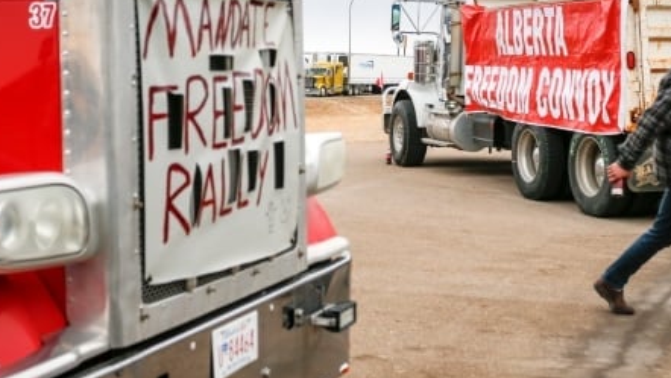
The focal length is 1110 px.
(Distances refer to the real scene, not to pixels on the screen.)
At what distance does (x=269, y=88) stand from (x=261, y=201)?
0.38 m

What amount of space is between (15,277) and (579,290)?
5.81 metres

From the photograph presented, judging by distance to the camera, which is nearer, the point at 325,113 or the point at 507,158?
the point at 507,158

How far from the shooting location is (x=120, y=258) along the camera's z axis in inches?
118

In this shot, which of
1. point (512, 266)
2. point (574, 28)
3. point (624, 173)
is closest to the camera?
point (624, 173)

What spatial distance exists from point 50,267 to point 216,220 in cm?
67

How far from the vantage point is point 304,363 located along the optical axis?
155 inches

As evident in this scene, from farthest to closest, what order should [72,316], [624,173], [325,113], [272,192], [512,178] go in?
1. [325,113]
2. [512,178]
3. [624,173]
4. [272,192]
5. [72,316]

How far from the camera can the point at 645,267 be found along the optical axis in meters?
9.05

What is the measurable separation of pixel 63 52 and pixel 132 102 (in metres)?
0.23

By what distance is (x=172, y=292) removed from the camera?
10.7ft

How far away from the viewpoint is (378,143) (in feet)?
83.6

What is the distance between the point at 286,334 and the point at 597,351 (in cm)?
315

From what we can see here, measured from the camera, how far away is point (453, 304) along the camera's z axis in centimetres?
756

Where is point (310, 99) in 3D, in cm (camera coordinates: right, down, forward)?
(-112, -400, 4940)

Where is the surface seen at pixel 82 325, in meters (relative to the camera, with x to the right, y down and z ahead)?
(-0.67, 0.36, 2.96)

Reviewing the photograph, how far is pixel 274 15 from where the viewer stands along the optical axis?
371cm

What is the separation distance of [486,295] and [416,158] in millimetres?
10987

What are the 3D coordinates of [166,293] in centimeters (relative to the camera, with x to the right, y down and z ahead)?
(-49, 30, 323)

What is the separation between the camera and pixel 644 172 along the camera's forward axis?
11.5 metres

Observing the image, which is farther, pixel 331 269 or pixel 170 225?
pixel 331 269

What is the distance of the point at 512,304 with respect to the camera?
7.58m

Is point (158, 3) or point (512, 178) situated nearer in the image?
point (158, 3)
